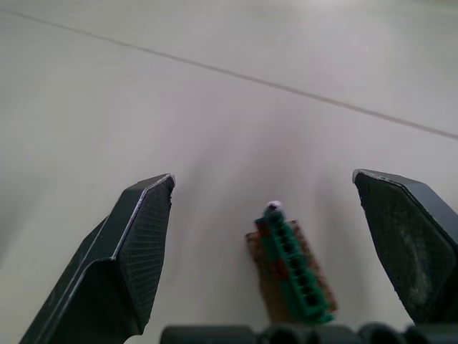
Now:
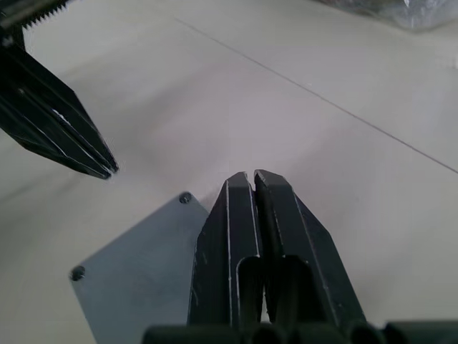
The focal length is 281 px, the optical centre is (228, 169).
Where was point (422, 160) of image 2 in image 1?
[183, 67]
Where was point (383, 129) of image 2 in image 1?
[147, 47]
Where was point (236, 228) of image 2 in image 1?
on the gripper
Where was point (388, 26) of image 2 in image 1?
out of view
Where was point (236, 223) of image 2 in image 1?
on the gripper
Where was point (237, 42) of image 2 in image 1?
out of view
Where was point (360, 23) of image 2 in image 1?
out of view
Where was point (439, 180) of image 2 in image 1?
[199, 81]
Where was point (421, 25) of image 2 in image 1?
out of view
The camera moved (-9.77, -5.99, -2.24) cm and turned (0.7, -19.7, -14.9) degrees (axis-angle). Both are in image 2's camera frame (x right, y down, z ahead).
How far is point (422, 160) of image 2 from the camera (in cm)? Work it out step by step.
Match in image 1: (183, 67)
Lens distortion: small
With the camera's turn undone = (183, 67) rotated by (-0.7, 19.7, 14.9) degrees = (308, 73)
Shift in x = 308 - 422 = -114 px
Pixels from centre = 308 - 228 = 80 px
Depth = (focal length * move right - pixels from centre * move ahead) / shift = (281 * (-9.77) - 80 * (-2.24)) / (-114) = (-2745.37 - (-179.2)) / (-114) = -2566.17 / (-114) = 22.5 cm
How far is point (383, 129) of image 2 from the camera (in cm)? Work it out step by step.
Match in image 1: (147, 47)
Lens distortion: small
With the camera's turn undone = (147, 47) rotated by (-0.7, 19.7, 14.9) degrees = (277, 49)
Shift in x = 277 - 383 = -106 px
Pixels from centre = 277 - 228 = 49 px
Depth = (focal length * move right - pixels from centre * move ahead) / shift = (281 * (-9.77) - 49 * (-2.24)) / (-106) = (-2745.37 - (-109.76)) / (-106) = -2635.61 / (-106) = 24.9 cm
